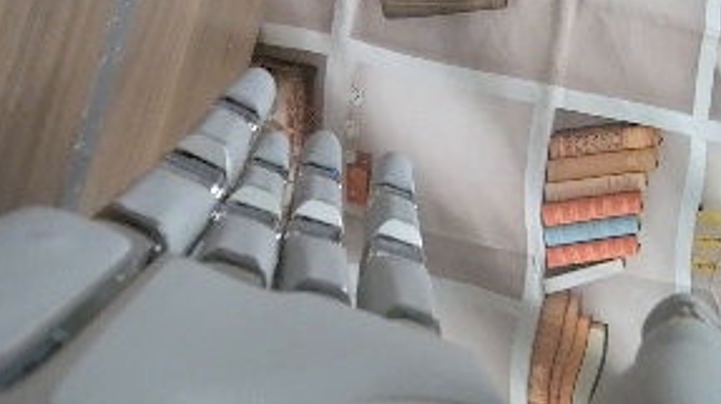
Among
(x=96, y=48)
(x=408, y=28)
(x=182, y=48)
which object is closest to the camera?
(x=96, y=48)

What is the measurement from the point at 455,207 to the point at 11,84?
0.386 meters

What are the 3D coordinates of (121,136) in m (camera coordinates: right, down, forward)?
(-0.114, -0.030, 0.277)

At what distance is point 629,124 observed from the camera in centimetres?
51.6

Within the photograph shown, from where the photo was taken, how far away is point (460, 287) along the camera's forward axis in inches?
20.67

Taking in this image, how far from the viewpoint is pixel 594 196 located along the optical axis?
52.4 centimetres

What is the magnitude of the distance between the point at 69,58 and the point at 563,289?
442mm

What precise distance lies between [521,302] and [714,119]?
0.827 feet

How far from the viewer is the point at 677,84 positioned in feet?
1.683

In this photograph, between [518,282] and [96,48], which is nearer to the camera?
[96,48]

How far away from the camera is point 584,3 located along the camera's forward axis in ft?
1.657

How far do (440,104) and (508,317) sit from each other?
19.6 cm

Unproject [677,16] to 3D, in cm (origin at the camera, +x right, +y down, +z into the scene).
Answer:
(30.7, -16.6, 50.7)

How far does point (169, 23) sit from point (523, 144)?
34.1 centimetres

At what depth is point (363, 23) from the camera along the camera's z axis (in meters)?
0.505

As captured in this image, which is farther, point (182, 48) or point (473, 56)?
point (473, 56)

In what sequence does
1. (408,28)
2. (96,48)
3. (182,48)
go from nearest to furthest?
(96,48), (182,48), (408,28)

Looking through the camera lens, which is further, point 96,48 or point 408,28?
point 408,28

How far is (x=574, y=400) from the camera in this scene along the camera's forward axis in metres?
0.539

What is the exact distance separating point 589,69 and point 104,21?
431 millimetres

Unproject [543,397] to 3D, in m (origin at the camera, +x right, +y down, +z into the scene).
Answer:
(0.179, 0.173, 0.541)

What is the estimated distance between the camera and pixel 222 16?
0.383 meters

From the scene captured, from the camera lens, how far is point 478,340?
534 millimetres
